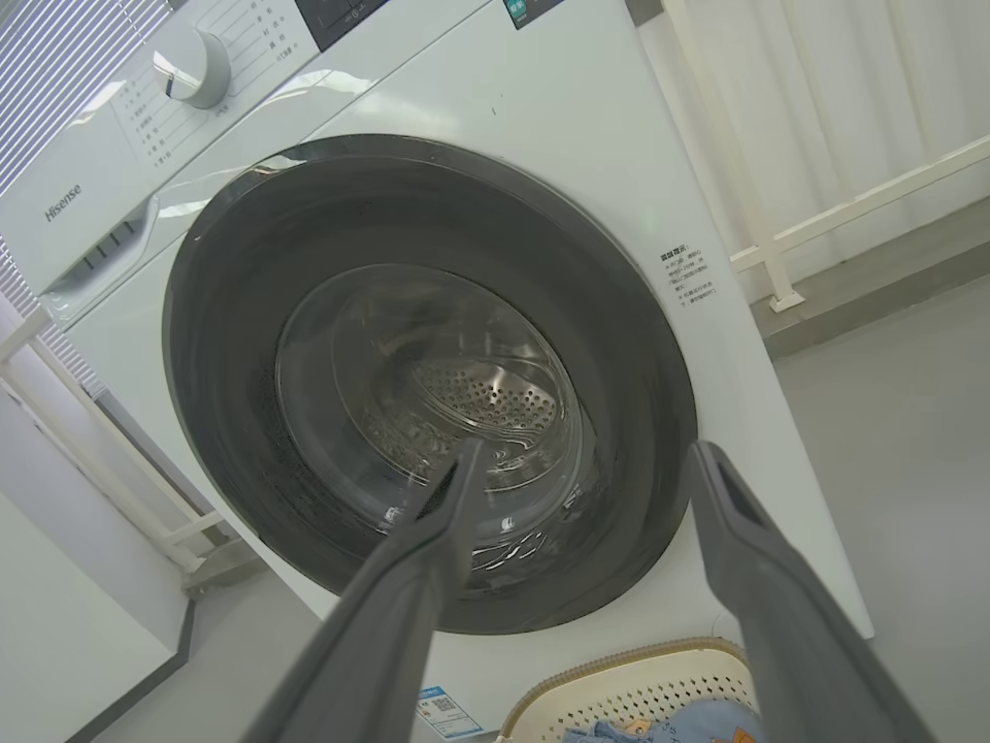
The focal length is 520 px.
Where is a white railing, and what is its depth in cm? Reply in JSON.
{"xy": [165, 535], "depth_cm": 143.1}
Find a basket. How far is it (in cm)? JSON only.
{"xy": [637, 684], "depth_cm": 53.0}
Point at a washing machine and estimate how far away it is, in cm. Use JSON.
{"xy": [358, 225], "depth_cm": 36.5}
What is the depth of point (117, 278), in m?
0.440
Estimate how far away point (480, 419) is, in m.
0.530
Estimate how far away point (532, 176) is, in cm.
36.6
